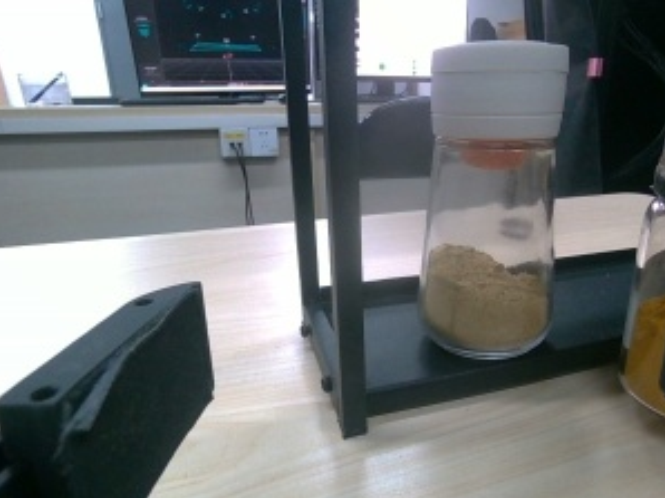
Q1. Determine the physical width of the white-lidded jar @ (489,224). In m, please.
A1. 0.054 m

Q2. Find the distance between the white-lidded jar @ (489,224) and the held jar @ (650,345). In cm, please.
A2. 8.1 cm

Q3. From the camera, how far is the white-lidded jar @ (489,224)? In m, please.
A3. 0.208 m

